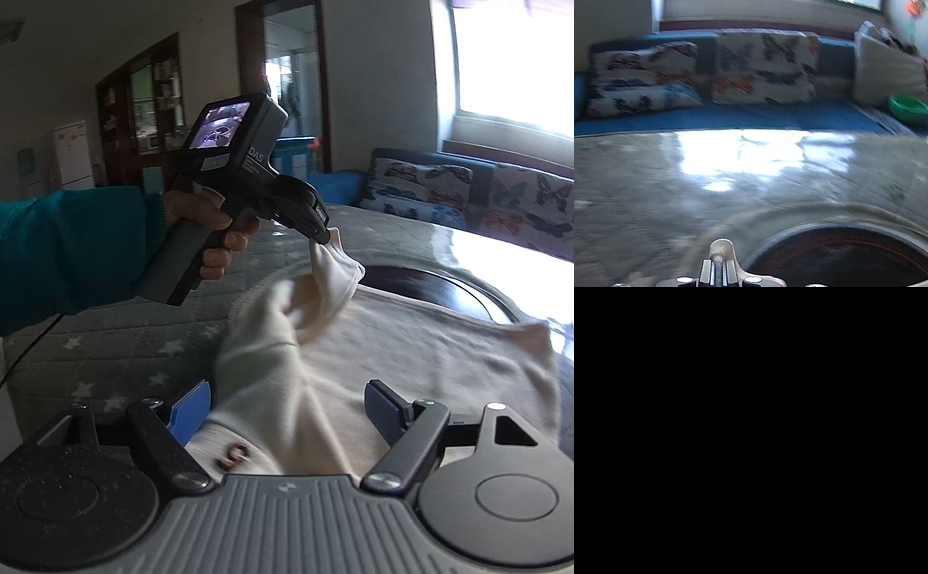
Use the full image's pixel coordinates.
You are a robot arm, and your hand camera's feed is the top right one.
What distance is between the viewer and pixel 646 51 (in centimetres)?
155.8

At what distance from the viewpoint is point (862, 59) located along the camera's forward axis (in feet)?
5.886

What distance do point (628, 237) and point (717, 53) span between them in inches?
61.27

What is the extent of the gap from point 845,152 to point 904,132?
4.033ft

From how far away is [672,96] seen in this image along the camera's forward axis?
1.495 meters

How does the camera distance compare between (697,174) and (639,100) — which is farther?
(639,100)

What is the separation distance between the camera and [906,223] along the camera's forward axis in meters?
0.293

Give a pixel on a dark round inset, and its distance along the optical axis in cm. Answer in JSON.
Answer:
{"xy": [845, 254], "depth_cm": 25.0}

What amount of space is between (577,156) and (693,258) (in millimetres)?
271

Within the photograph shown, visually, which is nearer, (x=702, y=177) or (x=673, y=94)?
(x=702, y=177)

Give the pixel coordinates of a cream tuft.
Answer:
[721, 247]

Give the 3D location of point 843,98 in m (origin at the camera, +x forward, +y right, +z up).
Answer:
(1.874, 0.619, 0.317)

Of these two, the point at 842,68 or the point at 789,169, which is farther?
the point at 842,68

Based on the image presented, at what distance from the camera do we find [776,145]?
43.6 centimetres

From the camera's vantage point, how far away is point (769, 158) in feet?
1.310

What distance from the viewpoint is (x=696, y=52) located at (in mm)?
1653

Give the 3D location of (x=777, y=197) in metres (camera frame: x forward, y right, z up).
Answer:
(0.321, 0.030, -0.060)

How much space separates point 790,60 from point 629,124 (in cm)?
99.5

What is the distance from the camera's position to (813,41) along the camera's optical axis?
5.675 ft
